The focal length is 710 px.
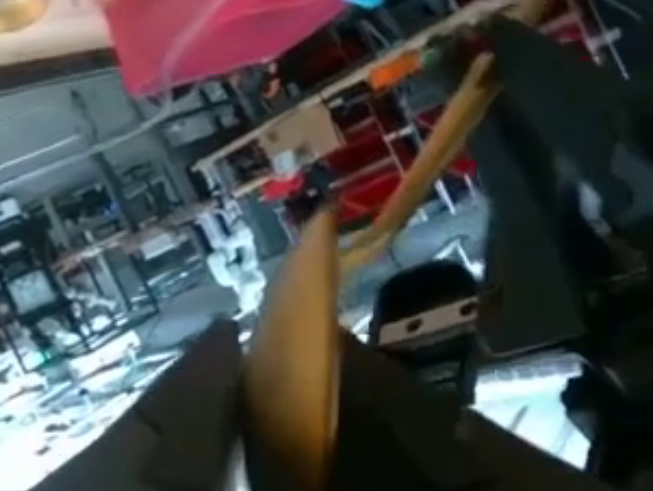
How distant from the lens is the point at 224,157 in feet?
12.146

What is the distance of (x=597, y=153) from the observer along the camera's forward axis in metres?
0.169

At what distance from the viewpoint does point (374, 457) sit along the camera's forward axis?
77 millimetres

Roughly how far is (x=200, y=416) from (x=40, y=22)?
457mm

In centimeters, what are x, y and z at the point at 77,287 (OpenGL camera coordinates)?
(-168.9, -28.9, -453.4)

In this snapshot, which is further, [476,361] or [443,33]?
[443,33]

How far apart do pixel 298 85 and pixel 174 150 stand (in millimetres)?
819

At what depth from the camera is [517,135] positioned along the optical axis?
0.174 metres

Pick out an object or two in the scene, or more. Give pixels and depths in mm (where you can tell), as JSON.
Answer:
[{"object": "handle", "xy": [428, 157]}, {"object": "gold spoon", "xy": [291, 400], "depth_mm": 80}]

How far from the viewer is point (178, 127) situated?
156.27 inches

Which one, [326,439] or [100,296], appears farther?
[100,296]

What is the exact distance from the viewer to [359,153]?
16.292 feet

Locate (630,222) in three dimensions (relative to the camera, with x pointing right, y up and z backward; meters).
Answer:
(0.069, 0.006, -0.178)

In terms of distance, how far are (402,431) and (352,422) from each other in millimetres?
10

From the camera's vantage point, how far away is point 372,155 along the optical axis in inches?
195.00

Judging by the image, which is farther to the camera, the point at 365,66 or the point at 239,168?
the point at 239,168

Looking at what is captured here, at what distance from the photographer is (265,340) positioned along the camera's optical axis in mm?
84

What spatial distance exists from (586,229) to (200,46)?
0.448 metres
